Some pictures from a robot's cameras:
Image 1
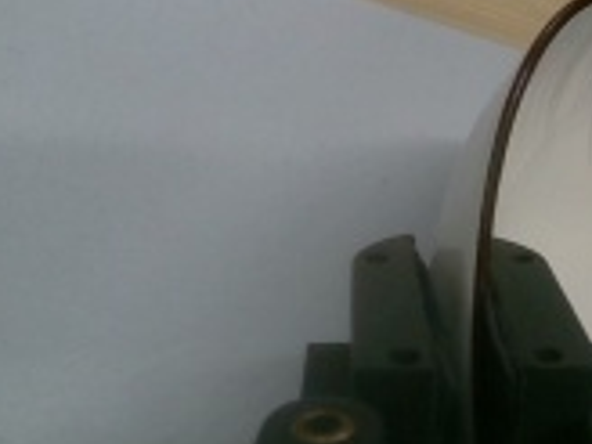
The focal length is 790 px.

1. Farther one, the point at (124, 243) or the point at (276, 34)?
The point at (276, 34)
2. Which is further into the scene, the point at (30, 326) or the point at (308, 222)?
The point at (308, 222)
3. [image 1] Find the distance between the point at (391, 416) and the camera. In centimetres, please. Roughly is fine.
8 cm
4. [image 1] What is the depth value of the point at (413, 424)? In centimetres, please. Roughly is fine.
8 cm
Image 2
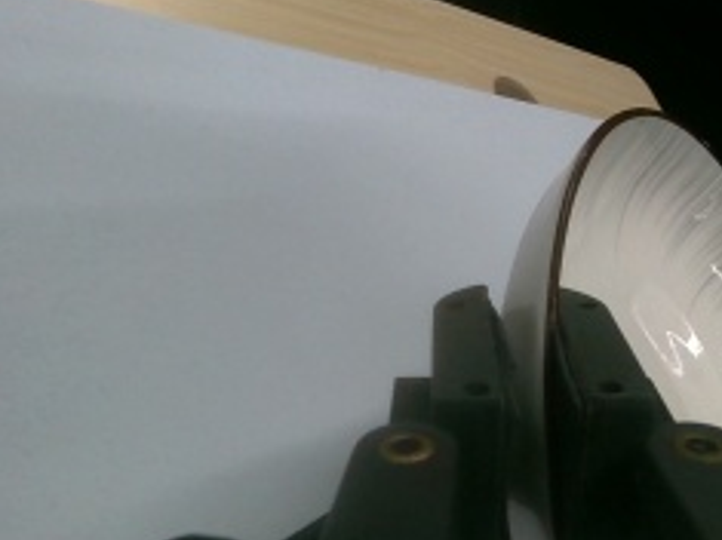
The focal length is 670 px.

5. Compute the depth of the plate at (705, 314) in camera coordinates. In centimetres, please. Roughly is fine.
20 cm
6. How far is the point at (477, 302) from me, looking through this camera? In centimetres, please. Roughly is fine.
11 cm
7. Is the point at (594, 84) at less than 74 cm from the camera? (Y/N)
Y
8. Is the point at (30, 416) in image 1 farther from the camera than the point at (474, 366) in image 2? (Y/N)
Y
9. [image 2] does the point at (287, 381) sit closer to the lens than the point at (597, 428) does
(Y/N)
N
